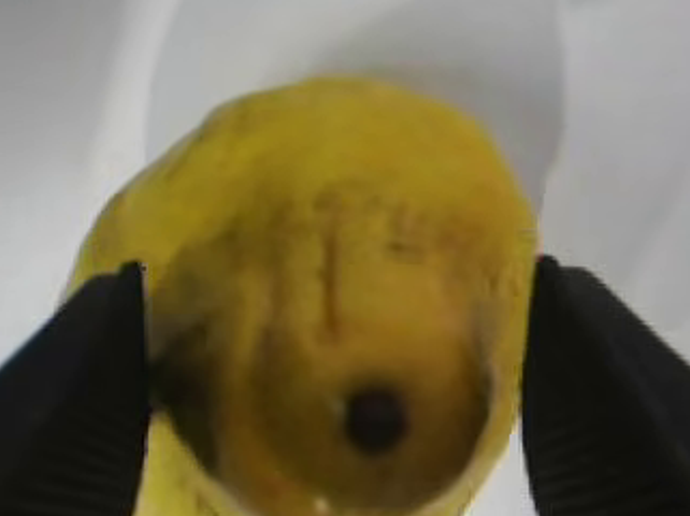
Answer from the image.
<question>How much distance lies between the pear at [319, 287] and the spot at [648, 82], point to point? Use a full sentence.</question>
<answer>The distance from the pear at [319, 287] to the spot at [648, 82] is 8.5 cm.</answer>
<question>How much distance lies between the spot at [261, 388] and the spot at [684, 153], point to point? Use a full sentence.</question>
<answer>The distance from the spot at [261, 388] to the spot at [684, 153] is 9.8 cm.</answer>
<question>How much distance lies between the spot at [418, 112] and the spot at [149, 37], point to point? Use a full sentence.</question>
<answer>The distance from the spot at [418, 112] to the spot at [149, 37] is 5.5 cm.</answer>
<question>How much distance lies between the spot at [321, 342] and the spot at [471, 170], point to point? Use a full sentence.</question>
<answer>The distance from the spot at [321, 342] to the spot at [471, 170] is 4.7 cm.</answer>
